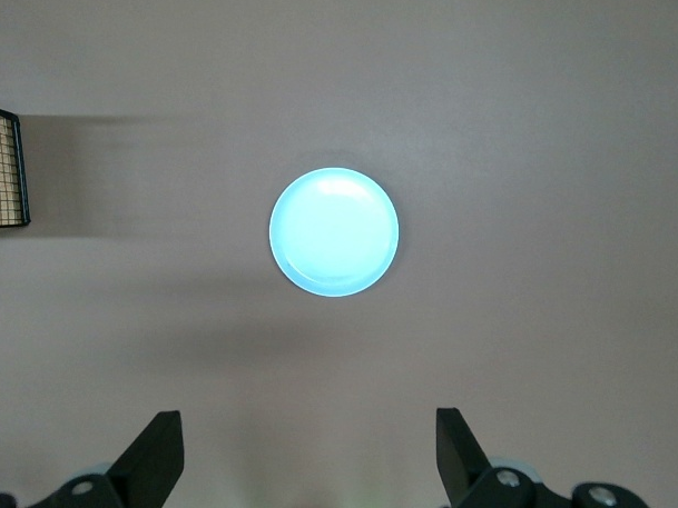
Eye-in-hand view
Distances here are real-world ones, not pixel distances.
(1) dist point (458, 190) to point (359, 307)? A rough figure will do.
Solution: 22 cm
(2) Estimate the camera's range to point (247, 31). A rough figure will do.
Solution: 60 cm
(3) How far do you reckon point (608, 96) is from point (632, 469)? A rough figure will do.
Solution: 58 cm
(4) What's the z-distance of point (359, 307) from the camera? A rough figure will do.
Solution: 65 cm
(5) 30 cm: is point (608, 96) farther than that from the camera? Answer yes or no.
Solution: Yes
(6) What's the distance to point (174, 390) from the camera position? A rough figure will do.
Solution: 66 cm
